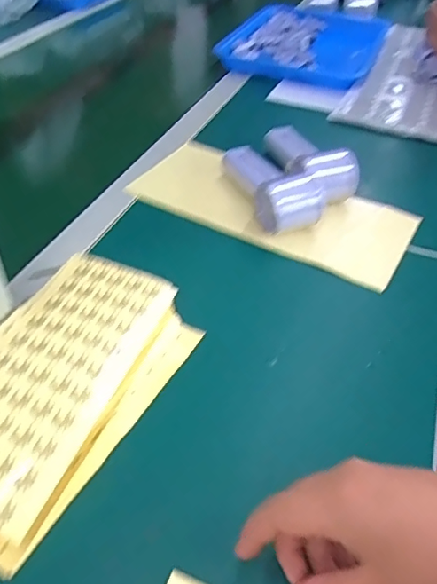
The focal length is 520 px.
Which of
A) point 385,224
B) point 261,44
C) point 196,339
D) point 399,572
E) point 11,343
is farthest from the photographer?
point 261,44

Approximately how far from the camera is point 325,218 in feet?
2.06

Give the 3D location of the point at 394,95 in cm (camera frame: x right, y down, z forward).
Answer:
(27.5, -30.7, 80.7)

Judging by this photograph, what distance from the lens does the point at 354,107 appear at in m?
0.75

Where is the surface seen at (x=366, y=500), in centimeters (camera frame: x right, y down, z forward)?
(7.4, 10.4, 26.6)

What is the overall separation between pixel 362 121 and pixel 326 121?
5.2 centimetres

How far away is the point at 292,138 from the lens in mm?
664

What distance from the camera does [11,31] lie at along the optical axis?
3.453 ft

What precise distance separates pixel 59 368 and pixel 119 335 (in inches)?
2.05

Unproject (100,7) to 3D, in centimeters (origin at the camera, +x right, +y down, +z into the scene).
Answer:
(-27.2, -65.6, 119.0)

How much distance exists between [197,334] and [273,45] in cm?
70.5

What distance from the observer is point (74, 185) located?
1.96 metres

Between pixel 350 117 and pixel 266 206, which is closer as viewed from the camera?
pixel 266 206

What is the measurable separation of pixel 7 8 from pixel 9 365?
0.93 meters

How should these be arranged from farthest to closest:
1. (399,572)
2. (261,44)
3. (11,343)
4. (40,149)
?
(40,149)
(261,44)
(11,343)
(399,572)

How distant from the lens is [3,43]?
105.0 cm

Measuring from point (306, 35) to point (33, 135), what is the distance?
1.10 metres

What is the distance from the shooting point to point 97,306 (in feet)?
1.41

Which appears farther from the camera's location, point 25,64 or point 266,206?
point 25,64

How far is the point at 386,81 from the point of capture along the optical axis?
835 millimetres

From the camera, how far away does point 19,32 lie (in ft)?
3.49

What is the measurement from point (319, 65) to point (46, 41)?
0.63 m

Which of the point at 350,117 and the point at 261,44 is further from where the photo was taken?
the point at 261,44
